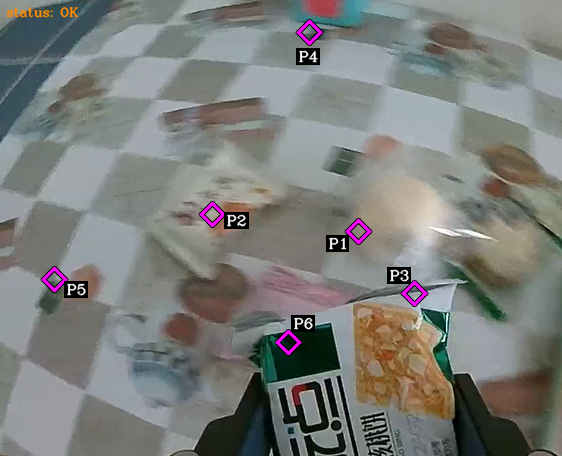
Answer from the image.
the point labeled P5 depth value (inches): 11.1
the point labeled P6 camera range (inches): 4.0
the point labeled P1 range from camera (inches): 9.8
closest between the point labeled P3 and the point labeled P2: point labeled P3
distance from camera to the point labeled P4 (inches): 15.3
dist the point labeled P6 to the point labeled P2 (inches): 6.9
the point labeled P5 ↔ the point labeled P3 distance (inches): 10.9
